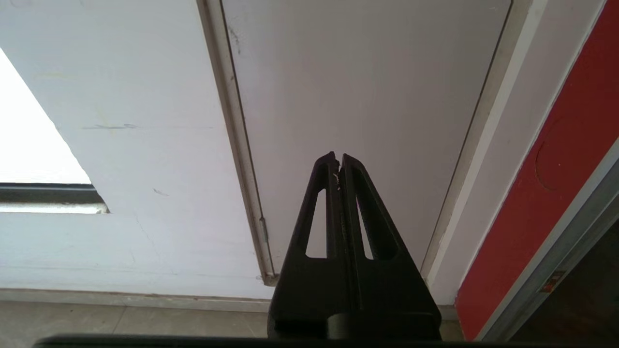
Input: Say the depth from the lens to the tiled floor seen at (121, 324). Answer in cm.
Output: Around 115.5 cm
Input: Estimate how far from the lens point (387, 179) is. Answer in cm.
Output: Around 78.5 cm
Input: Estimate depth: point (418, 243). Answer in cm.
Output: Around 93.7 cm
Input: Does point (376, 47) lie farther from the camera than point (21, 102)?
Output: No
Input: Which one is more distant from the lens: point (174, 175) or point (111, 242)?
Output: Point (111, 242)
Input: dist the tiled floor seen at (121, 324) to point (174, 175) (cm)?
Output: Around 75.9 cm
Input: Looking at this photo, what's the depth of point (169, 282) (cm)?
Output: Around 110.0 cm
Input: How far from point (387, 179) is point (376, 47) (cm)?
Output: Around 32.6 cm
